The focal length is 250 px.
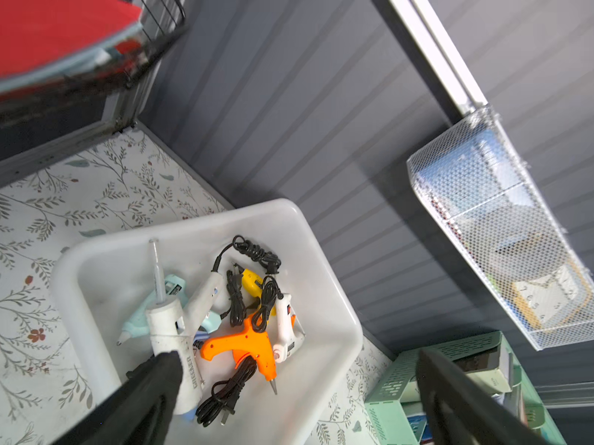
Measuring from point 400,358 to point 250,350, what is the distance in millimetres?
528

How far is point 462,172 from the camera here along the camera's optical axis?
34.5 cm

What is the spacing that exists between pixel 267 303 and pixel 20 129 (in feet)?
1.459

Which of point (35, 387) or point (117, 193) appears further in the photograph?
point (117, 193)

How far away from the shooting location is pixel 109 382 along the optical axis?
217mm

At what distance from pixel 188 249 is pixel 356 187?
1.082 ft

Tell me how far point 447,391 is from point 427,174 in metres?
0.333

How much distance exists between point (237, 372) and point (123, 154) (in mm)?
412

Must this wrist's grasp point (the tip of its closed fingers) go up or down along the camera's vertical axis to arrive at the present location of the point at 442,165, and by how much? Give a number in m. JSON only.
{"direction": "up", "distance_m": 0.124}

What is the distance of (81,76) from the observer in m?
0.120

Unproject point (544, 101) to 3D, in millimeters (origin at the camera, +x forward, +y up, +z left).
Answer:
(351, 159, -345)

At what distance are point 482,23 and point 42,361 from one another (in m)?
0.657

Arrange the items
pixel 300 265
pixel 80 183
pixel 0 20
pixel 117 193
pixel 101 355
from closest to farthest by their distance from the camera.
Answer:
pixel 0 20
pixel 101 355
pixel 80 183
pixel 117 193
pixel 300 265

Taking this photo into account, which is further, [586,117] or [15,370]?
[586,117]

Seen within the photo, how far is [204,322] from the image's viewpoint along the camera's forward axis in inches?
15.59

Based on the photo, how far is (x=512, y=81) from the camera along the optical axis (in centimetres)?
34.9

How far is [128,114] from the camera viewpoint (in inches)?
20.07

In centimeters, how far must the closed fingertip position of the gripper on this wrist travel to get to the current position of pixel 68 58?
15.1

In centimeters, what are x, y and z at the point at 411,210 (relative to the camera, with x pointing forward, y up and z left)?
(50.1, 2.2, -22.9)

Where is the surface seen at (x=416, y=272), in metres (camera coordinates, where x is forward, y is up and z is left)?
(0.583, -0.108, -0.276)

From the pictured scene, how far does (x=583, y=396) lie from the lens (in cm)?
63.0

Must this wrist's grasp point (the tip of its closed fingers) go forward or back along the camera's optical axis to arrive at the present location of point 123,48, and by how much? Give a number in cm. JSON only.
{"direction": "forward", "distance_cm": 4.2}

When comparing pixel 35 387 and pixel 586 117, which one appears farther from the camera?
pixel 586 117

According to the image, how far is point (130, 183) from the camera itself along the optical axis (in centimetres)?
44.0

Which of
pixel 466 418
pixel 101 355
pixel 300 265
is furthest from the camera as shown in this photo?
pixel 300 265

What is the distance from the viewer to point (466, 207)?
1.199 ft

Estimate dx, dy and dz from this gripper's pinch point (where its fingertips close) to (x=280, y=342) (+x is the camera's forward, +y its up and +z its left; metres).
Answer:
(0.350, -0.151, 0.029)
